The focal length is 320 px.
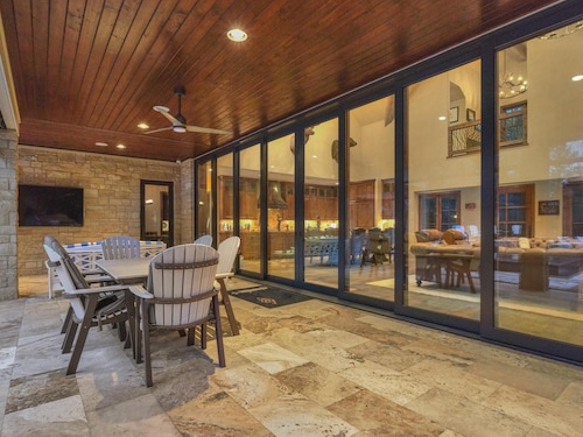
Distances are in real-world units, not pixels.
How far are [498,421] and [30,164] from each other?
9132mm

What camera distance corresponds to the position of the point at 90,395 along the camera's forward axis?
2.17 metres

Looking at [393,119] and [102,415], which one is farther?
[393,119]

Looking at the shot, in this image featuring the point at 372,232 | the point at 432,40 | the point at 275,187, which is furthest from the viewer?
the point at 275,187

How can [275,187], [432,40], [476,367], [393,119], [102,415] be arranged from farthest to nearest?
[275,187], [393,119], [432,40], [476,367], [102,415]

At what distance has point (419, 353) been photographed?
2754mm

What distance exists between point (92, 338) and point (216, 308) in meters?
1.61

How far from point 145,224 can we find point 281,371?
7202 mm

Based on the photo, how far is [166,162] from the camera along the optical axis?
8844 millimetres

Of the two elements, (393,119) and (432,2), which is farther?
(393,119)

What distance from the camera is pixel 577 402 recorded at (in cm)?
198

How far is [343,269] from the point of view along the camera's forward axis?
15.2 feet

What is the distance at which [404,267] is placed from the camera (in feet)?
12.5

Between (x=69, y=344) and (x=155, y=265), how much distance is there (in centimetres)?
144

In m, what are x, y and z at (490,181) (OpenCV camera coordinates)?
(1.88, -0.35, 3.02)

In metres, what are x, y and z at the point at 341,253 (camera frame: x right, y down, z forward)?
(0.72, 0.51, 4.63)

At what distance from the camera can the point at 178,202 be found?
29.5 ft

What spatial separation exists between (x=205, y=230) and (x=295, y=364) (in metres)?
6.15

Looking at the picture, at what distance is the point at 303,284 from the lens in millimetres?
5390

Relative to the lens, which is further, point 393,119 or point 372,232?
point 372,232

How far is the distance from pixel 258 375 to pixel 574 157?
11.3ft

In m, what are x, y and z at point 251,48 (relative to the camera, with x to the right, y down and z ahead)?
(-0.40, -1.69, 3.30)

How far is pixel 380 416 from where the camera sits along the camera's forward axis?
1.86 metres
